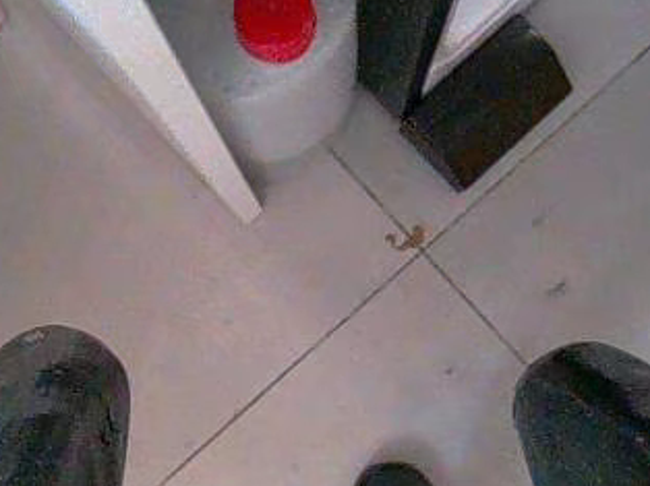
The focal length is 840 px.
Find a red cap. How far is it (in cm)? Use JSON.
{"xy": [268, 32], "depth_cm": 44.3}
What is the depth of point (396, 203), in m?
0.655
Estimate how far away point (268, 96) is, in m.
0.484
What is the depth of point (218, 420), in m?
0.665
